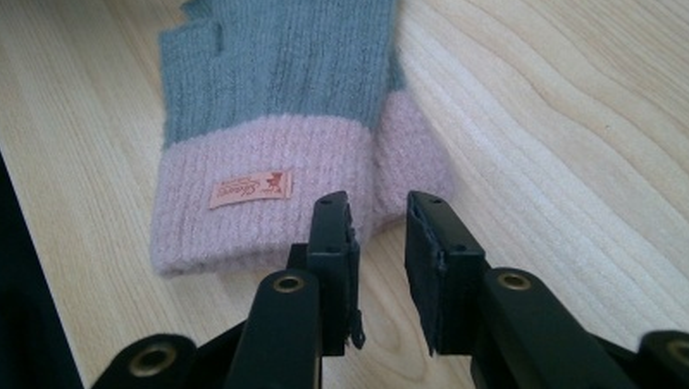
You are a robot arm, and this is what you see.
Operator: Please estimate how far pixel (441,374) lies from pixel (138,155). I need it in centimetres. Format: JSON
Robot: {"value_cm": 16.5}
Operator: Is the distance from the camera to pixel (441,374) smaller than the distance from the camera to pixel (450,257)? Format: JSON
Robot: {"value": false}
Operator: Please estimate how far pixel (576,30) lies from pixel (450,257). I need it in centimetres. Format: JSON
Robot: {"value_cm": 15.5}
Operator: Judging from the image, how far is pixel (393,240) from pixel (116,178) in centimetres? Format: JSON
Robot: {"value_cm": 13.4}
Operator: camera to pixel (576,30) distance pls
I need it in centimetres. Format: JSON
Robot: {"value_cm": 16.8}
